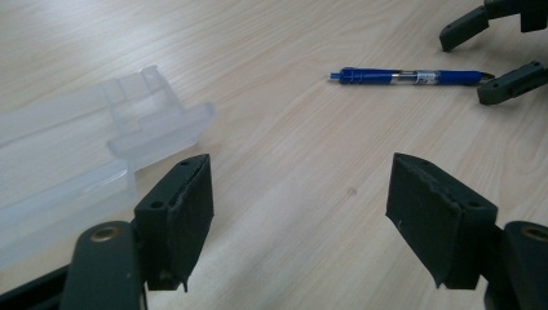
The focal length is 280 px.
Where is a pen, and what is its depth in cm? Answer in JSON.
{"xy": [407, 76], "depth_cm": 23.7}
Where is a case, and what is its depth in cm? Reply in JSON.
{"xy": [97, 149], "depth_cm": 19.1}
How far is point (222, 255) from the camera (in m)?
0.157
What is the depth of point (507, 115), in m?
0.229
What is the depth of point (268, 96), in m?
0.227
